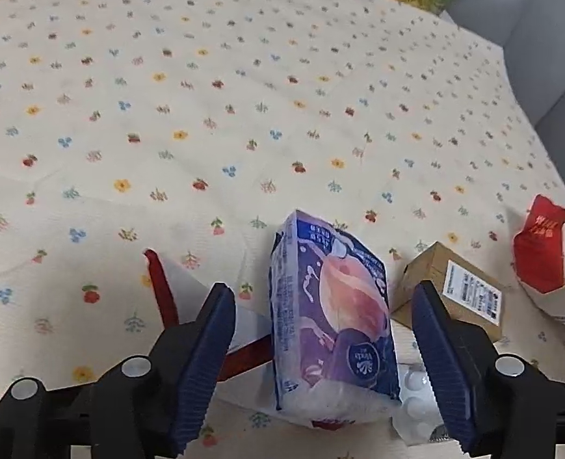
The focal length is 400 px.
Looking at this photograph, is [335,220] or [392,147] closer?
[335,220]

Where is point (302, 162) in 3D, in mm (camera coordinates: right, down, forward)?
(11, -36, 216)

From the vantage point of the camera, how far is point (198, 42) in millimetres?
259

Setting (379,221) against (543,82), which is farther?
(543,82)

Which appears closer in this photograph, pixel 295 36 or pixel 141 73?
pixel 141 73

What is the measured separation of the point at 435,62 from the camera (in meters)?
0.357

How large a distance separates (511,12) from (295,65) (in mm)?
496

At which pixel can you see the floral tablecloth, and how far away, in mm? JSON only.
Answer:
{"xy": [125, 85], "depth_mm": 213}

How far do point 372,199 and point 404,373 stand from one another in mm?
98

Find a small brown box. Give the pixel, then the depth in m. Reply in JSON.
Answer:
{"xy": [454, 286], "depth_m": 0.157}

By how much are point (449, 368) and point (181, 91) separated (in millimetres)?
206

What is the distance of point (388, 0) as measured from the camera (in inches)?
16.12

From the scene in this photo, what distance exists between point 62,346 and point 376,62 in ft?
1.006

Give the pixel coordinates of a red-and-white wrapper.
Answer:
[166, 286]

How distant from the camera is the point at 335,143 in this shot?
23.4 cm

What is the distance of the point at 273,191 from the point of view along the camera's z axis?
0.651 ft

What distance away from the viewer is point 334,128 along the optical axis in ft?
0.796

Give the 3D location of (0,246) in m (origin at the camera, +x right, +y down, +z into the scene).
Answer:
(-0.120, 0.011, 0.139)

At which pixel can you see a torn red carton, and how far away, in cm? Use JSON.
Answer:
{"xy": [543, 242], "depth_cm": 22.8}

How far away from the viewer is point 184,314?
0.127 metres

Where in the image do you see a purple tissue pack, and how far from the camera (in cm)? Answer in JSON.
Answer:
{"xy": [331, 326], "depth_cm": 13.0}

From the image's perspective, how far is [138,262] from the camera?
157 mm
